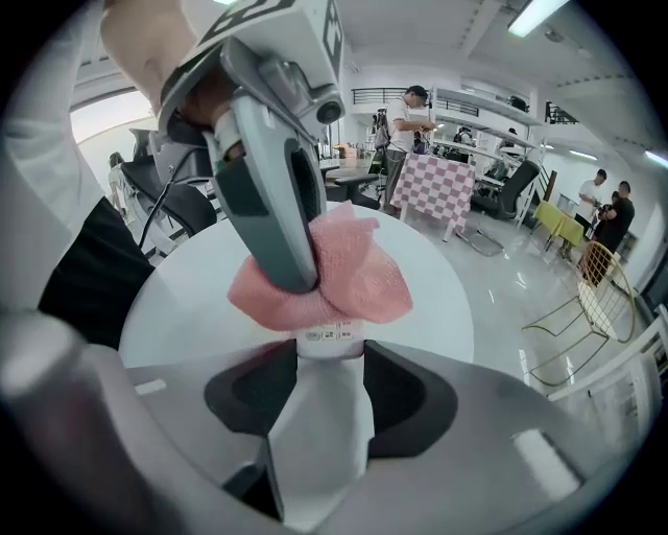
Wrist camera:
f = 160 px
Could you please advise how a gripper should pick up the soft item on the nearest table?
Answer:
Pinch a raised fold of the fabric gently between the jaws and lift it slowly.
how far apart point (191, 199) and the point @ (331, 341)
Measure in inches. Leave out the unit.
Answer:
40.7
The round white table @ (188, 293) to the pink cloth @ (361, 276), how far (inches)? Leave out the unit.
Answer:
9.2
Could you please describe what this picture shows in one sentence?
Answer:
A gripper device held by a person presses on a pink cloth over a round white table, while a second gripper's jaws are in the foreground and people stand near cloth-covered tables in a bright room behind.
